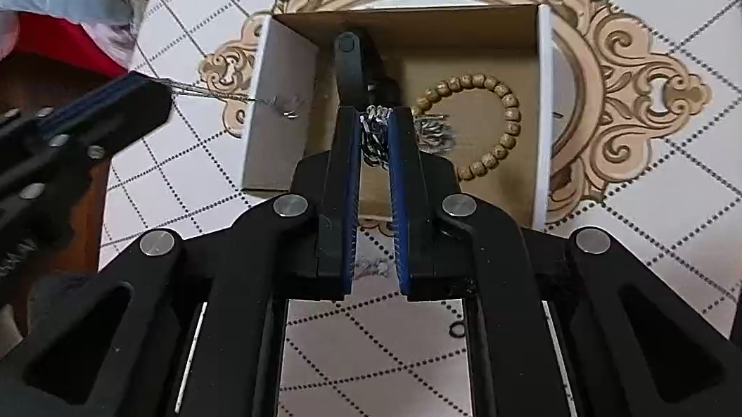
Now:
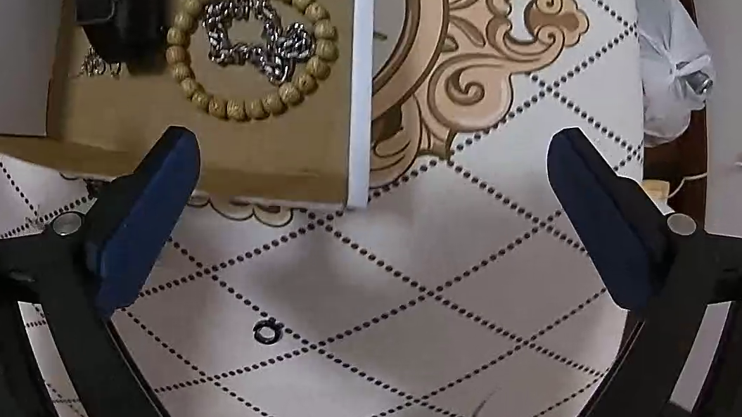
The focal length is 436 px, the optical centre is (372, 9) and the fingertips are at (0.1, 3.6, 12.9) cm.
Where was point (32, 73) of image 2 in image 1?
[293, 142]
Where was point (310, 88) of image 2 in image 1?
[503, 155]
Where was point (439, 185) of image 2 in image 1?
[595, 221]
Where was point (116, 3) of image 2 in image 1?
[369, 98]
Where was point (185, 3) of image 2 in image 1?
[417, 99]
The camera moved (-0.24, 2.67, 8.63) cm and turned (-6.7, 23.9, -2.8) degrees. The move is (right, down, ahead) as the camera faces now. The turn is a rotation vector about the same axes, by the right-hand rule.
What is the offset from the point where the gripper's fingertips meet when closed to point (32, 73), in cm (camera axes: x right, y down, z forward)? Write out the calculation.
In image 1: (293, 142)
Lens distortion: too large to triangulate
Estimated depth ≈ 17.5 cm
Right of the camera ≈ -17.9 cm
Down from the camera ≈ 3.3 cm
From the fingertips = (right, down, depth) - fingertips = (-17.9, 3.3, 17.5) - (0.1, 3.6, 12.9) = (-18.0, -0.3, 4.6) cm
Between the fingers? no
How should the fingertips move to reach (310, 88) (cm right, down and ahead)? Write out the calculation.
In image 1: (503, 155)
Lens distortion: small
Without the rotation = (503, 155) rotated by (6.7, -23.9, 2.8) degrees = (310, 97)
Disparity in y = 97 - 88 = 9 px, too small to triangulate
Estimated depth ≈ 19.6 cm
Right of the camera = (x - centre x) · depth / focal length = (310 - 372) · 19.6 / 436 = -2.8 cm
Down from the camera = (y - centre y) · depth / focal length = (88 - 9) · 19.6 / 436 = 3.6 cm
From the fingertips = (right, down, depth) - fingertips = (-2.8, 3.6, 19.6) - (0.1, 3.6, 12.9) = (-2.9, 0.0, 6.7) cm
Between the fingers? no
